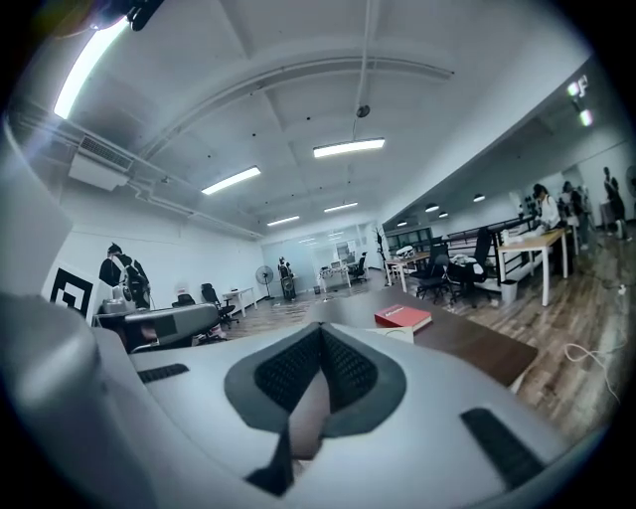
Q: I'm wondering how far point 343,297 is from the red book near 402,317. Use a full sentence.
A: Point 343,297 lies at a distance from the red book near 402,317 of about 3.55 meters.
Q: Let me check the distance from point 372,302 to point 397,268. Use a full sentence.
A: A straight line from point 372,302 to point 397,268 would be 4.23 meters long.
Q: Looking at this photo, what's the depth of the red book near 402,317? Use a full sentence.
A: The range from the camera to the red book near 402,317 is 0.61 meters.
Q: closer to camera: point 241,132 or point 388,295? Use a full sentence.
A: Between point 241,132 and point 388,295, the lens is nearest to point 388,295.
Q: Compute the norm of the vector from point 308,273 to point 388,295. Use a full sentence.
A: The real-world distance between point 308,273 and point 388,295 is approximately 4.87 meters.
